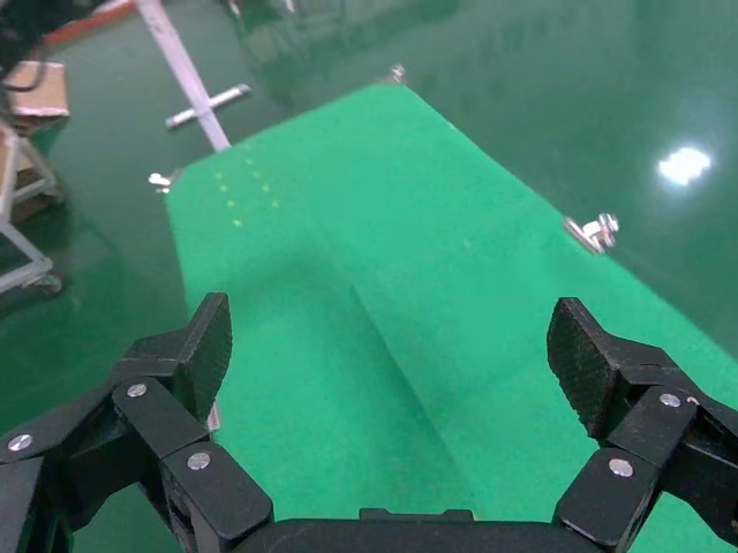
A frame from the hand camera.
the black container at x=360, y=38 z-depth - not visible
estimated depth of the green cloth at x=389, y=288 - 83 cm
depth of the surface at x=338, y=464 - 67 cm
